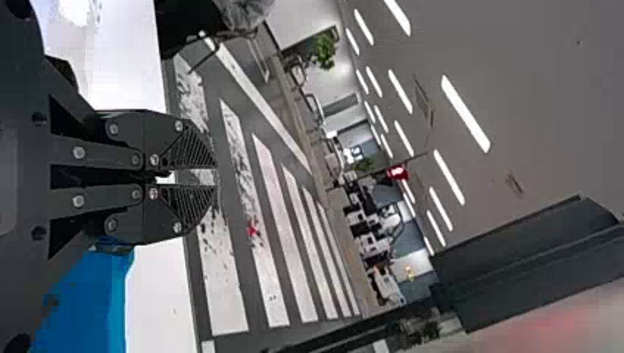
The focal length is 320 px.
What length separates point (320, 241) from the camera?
5.17 metres

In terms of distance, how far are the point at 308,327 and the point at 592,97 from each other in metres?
3.01

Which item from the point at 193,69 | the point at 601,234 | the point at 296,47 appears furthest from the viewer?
the point at 296,47

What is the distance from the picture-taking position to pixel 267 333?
7.374ft

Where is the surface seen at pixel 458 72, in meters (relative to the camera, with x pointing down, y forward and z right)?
(-1.330, 4.134, 1.838)

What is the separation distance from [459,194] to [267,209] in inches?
169.15

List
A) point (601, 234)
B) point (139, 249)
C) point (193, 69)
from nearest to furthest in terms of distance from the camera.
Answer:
point (139, 249) → point (601, 234) → point (193, 69)

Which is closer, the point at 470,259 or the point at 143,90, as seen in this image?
the point at 143,90

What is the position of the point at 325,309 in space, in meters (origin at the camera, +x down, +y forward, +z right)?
(1.654, 3.908, 0.110)

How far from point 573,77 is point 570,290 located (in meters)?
1.84

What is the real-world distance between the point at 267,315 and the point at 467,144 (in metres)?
3.96

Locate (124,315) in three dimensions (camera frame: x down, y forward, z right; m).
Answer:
(0.111, 0.250, -0.152)

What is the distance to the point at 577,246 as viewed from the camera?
1204mm

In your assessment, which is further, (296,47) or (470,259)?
(296,47)

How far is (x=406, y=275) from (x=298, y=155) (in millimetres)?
5781

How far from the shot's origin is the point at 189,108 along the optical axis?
8.304 ft

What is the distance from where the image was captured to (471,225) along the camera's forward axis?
6315 mm

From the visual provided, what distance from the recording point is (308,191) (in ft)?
19.91

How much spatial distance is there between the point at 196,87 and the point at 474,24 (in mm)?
2892

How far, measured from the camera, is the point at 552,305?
1.89 metres

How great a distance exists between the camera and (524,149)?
3382mm

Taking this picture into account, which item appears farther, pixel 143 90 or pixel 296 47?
pixel 296 47

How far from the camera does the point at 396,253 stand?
9.80 meters
